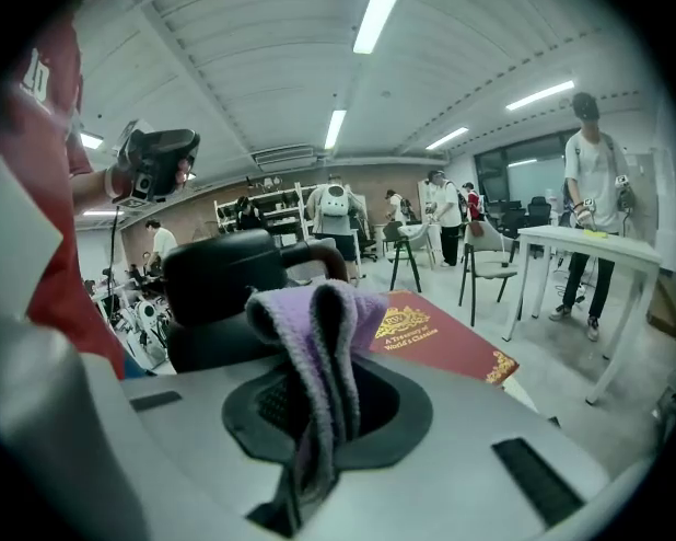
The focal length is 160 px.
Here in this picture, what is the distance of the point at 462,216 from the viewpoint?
2237mm

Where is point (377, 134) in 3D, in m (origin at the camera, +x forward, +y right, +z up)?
(3.140, 0.954, 3.180)

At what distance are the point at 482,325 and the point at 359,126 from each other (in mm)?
3904

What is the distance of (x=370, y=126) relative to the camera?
2.785 meters

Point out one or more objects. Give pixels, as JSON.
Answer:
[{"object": "cloth", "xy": [318, 323]}, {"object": "kettle", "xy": [220, 284]}]

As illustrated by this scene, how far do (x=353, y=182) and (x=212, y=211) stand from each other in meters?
3.971

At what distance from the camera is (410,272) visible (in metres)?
2.547

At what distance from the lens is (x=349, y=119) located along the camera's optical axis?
2491mm

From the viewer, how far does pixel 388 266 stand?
119.43 inches

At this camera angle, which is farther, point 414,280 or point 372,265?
point 372,265

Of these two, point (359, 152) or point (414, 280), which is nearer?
point (414, 280)

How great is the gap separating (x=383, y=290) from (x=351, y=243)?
77.2 centimetres

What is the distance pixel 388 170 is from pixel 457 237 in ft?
10.463

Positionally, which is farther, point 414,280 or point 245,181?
point 245,181

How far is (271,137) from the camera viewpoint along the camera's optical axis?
261.3 centimetres

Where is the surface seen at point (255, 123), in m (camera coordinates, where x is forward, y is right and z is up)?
(2.031, -1.388, 2.501)

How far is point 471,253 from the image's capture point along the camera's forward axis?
103.9cm

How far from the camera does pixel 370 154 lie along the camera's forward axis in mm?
4073
